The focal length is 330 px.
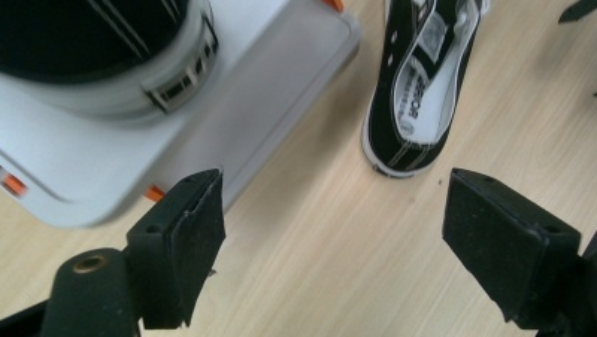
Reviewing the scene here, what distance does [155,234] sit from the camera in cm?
6.4

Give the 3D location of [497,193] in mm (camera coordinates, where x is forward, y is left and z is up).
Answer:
(82, -51, -6)

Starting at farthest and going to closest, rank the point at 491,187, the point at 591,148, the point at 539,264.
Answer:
the point at 591,148 → the point at 491,187 → the point at 539,264

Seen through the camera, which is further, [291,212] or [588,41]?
[588,41]

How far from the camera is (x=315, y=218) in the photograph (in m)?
0.288

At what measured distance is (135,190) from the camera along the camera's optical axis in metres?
0.123

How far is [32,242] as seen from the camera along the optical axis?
28.3cm

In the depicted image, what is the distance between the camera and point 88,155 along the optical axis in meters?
0.123

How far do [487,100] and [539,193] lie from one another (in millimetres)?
97

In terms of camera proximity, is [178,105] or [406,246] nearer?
[178,105]

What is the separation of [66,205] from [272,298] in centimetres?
19.8

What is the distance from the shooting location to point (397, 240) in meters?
0.285

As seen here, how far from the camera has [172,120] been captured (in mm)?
123

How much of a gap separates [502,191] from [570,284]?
25 mm

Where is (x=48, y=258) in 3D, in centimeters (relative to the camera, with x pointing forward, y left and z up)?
(28.2, 21.8, -7.9)

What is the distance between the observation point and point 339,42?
302 millimetres

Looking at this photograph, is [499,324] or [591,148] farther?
[591,148]

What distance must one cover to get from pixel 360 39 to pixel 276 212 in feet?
0.589

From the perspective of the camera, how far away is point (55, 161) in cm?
12.3

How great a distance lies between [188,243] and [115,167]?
6.8 centimetres

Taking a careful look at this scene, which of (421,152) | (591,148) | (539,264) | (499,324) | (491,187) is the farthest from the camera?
(591,148)

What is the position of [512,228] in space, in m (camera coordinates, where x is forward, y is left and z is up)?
(0.071, -0.047, -0.013)

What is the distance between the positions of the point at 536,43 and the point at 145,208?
1.321 feet
